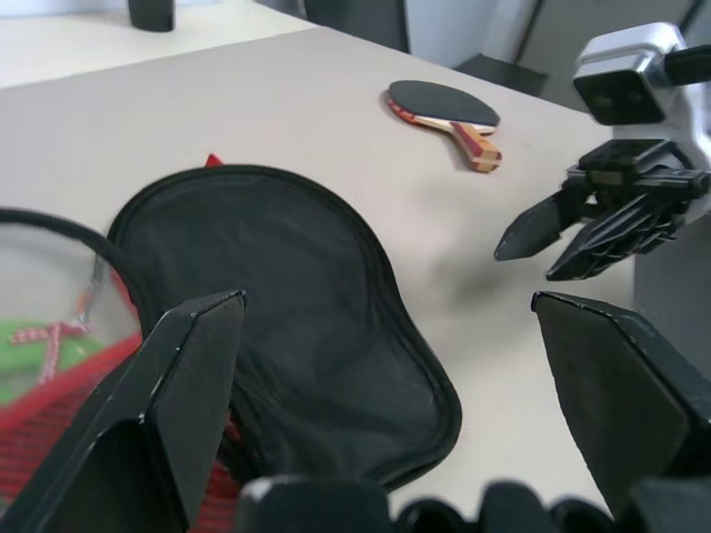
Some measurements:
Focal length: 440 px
From where this photo was taken, how far away is pixel <497, 311>? (Unit: centimeters) Return JSON.

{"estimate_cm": 30.9}

From where this photo was taken, how far away is pixel <144, 201>? (Unit: centimeters) Return JSON.

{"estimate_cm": 30.7}

From where this photo was taken, how far away is pixel <350, 404>? (Unit: centimeters) Return JSON.

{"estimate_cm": 22.0}

